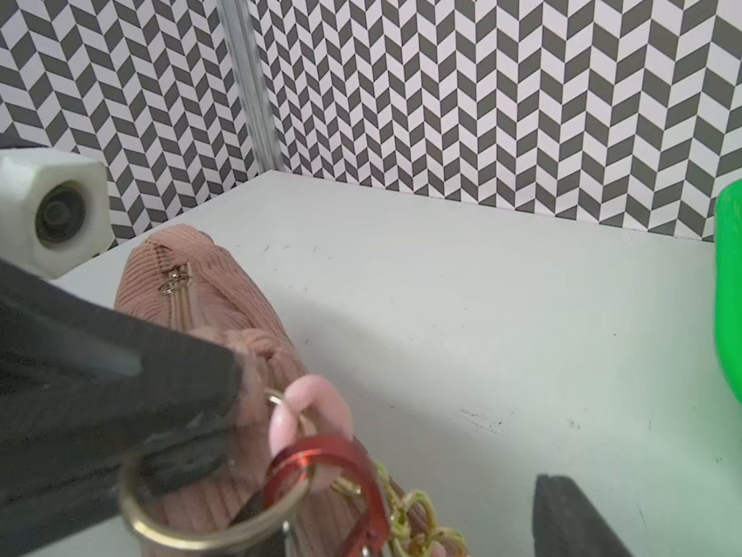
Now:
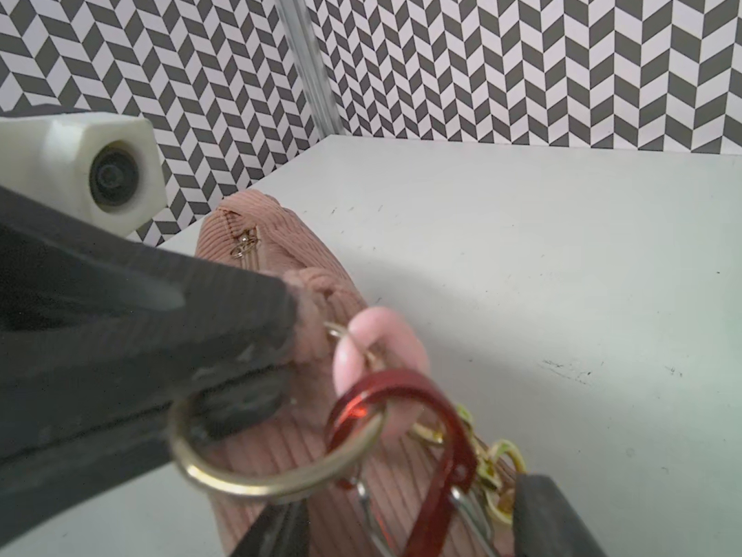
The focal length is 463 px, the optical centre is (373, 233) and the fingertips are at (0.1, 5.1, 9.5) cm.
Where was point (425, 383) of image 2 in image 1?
[350, 449]
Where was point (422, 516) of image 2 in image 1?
[336, 553]
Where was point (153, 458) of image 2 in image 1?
[98, 514]
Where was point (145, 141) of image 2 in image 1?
[97, 182]
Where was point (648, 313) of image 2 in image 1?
[553, 369]
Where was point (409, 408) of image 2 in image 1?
[334, 470]
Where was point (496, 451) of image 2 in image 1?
[410, 499]
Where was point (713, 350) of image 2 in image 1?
[606, 405]
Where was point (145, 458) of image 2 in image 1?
[90, 514]
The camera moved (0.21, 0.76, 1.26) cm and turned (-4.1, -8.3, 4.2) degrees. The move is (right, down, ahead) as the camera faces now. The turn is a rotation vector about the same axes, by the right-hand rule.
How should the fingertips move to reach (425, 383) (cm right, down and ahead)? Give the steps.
Same point in image 1: (350, 449)
Lens distortion: small, but non-square pixels can throw off triangulation
Depth by eye ≈ 9.5 cm
Right of the camera ≈ 1.1 cm
Down from the camera ≈ 2.9 cm
From the fingertips = (right, down, depth) - fingertips = (1.1, 2.9, 9.5) - (0.1, 5.1, 9.5) = (1.0, -2.2, 0.0) cm
If I closed now, would that point be between the fingertips? no
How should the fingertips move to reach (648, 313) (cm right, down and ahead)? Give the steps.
Same point in image 1: (553, 369)
Lens distortion: small, but non-square pixels can throw off triangulation
Depth by eye ≈ 29.1 cm
Right of the camera ≈ 17.2 cm
Down from the camera ≈ 4.6 cm
From the fingertips = (right, down, depth) - fingertips = (17.2, 4.6, 29.1) - (0.1, 5.1, 9.5) = (17.1, -0.5, 19.6) cm
If I closed now, would that point be between the fingertips? no
